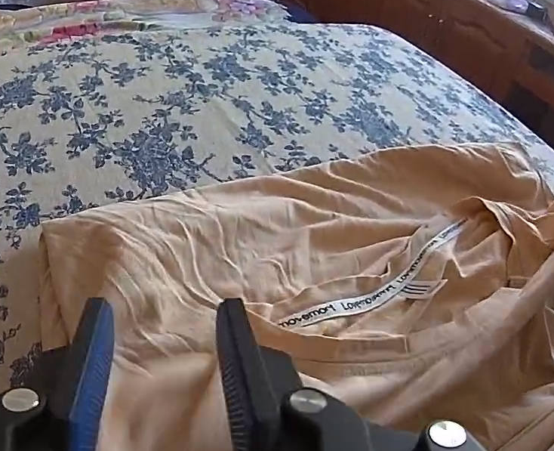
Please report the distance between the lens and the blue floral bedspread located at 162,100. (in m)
0.398

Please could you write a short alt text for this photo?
An open robotic gripper over a peach garment spread on a blue-flowered bedspread.

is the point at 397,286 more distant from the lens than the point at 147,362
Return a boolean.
True

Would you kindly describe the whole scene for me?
A peach-coloured garment with a white lettered strip inside its neckline lies crumpled on a bed covered in cream fabric with blue flowers. Two dark gripper jaws reach in from the bottom of the view. At the back there is some pink-flowered fabric, with reddish-brown wooden furniture to the right.

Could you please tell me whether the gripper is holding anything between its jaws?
The gripper's jaws are open and don't appear to be gripping anything.

